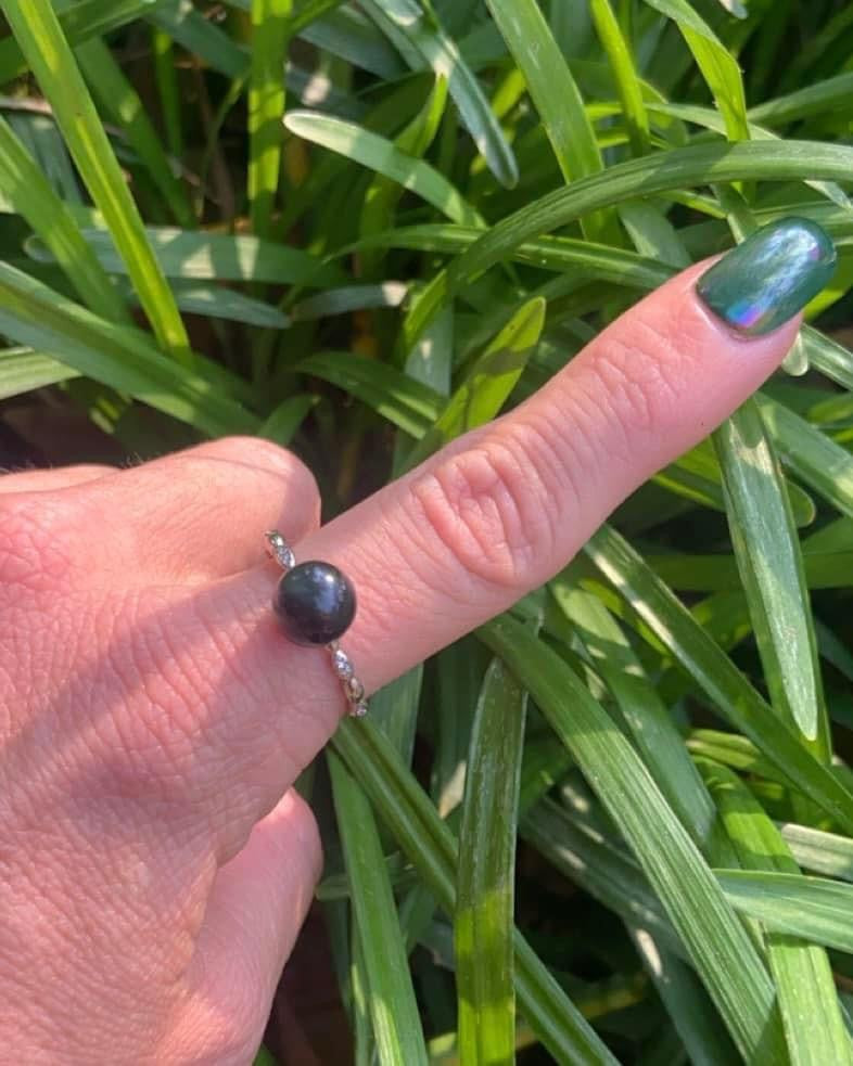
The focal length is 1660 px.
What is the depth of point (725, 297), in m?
0.164
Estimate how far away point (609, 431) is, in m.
0.165
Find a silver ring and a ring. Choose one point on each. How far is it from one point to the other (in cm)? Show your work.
Silver ring: pixel (331, 646), depth: about 16.4 cm
Ring: pixel (316, 612), depth: about 15.7 cm
Difference across the image: about 0.4 cm
Depth difference = 16.4 - 15.7 = 0.7 cm
Distance = sqrt(difference across the image^2 + depth difference^2) = sqrt(0.4^2 + 0.7^2) = 0.8 cm
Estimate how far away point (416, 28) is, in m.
0.199
